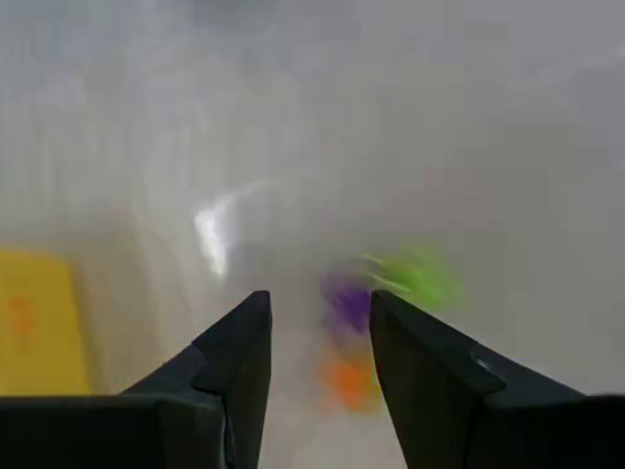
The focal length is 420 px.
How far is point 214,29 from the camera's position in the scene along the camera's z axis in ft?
0.527

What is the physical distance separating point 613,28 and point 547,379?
149 mm

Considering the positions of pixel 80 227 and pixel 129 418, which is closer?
pixel 129 418

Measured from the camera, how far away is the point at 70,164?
0.521 feet

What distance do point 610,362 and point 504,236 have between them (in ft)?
0.179

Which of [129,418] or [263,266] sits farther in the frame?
[263,266]

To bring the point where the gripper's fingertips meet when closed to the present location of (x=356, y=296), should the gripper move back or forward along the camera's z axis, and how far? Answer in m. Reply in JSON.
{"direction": "forward", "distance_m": 0.042}

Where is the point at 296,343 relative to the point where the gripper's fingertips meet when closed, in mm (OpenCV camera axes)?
(-8, 19, 42)

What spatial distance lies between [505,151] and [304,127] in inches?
2.86

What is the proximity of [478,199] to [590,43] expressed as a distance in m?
0.068

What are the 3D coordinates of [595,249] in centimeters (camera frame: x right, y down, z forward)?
(9.7, 0.5, 15.2)

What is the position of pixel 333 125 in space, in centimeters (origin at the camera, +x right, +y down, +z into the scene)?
(0.8, -4.0, 15.7)

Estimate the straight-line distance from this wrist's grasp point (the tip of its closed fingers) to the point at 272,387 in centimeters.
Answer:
5.6

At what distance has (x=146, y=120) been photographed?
15.9 cm

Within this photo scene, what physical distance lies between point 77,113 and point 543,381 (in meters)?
0.174

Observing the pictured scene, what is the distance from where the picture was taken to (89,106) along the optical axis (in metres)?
0.160

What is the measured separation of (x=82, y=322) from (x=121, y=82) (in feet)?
0.310

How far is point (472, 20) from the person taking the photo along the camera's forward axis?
6.20 inches

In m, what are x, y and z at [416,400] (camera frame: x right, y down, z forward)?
(0.019, 0.031, 0.079)

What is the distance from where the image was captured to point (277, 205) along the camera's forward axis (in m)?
0.156

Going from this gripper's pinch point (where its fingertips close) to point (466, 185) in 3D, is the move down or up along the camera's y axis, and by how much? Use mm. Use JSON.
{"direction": "up", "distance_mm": 37}

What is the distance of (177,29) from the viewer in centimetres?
16.1

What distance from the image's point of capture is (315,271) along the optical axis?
0.154 m

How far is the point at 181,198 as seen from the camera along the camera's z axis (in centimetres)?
15.7
